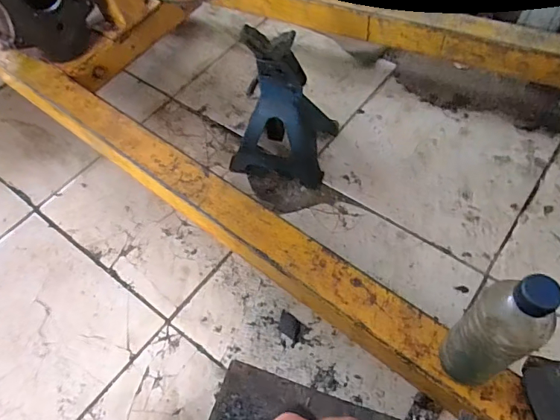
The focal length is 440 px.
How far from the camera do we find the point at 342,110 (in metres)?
0.967

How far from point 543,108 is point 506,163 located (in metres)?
0.171

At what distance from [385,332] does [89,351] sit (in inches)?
19.44

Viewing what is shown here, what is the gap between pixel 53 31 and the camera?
2.597 ft

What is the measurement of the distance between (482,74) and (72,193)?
938mm

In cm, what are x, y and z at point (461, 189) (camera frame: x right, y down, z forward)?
(35.8, -4.0, 85.8)

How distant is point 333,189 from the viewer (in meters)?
0.884

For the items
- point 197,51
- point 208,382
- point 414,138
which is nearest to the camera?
point 208,382

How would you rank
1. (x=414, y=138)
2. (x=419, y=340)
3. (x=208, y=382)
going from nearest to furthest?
(x=419, y=340) → (x=208, y=382) → (x=414, y=138)

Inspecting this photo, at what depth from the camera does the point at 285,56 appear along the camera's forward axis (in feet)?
2.374

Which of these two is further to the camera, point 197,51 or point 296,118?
point 197,51

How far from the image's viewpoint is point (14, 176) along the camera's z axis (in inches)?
36.95

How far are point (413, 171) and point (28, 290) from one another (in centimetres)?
77.1

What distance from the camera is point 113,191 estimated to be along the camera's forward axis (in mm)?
902

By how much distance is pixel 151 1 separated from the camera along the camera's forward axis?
914mm

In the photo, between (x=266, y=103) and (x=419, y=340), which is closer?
(x=419, y=340)

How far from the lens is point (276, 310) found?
75.6 cm

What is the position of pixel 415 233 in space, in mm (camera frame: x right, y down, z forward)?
(257, 44, 823)

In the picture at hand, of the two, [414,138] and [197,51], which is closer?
[414,138]

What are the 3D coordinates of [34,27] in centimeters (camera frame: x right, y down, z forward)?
(-42.8, -31.9, 75.9)

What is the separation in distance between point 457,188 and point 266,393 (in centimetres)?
53.3

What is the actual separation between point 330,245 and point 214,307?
239 mm

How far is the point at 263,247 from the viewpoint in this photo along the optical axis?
0.637 meters
